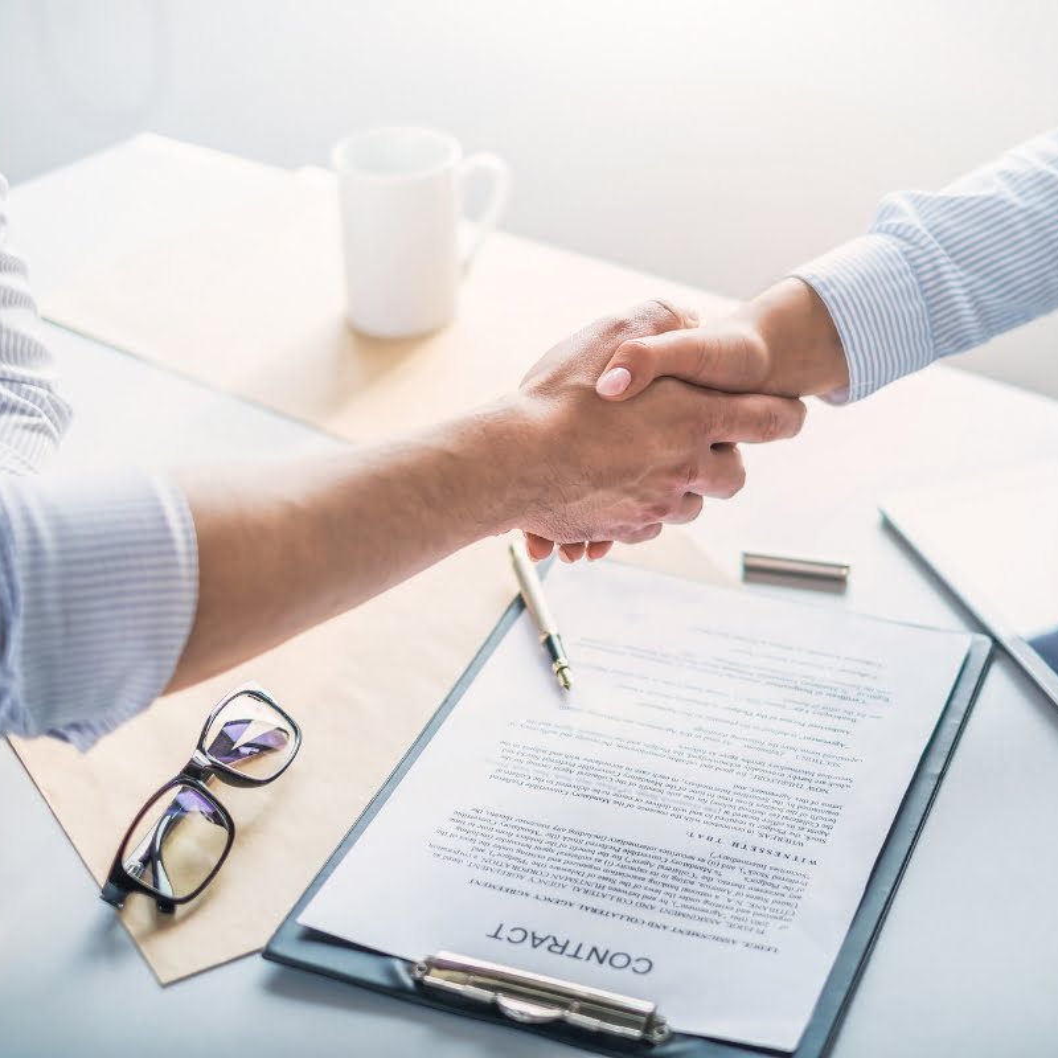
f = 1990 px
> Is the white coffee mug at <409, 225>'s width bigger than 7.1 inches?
No
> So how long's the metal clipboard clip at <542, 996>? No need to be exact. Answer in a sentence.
The span of the metal clipboard clip at <542, 996> along its longest direction is 4 inches.
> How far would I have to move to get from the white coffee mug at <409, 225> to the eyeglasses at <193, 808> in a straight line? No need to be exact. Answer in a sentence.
The distance separating the white coffee mug at <409, 225> and the eyeglasses at <193, 808> is roughly 17 inches.
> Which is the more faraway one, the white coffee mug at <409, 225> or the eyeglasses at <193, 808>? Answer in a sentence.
As for the white coffee mug at <409, 225> and the eyeglasses at <193, 808>, the farther away is the white coffee mug.
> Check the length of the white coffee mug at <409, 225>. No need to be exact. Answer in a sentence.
A ruler laid along the white coffee mug at <409, 225> would read about 5 inches.
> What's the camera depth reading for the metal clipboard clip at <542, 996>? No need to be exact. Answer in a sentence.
From the viewpoint of this photo, the metal clipboard clip at <542, 996> is 30 inches away.
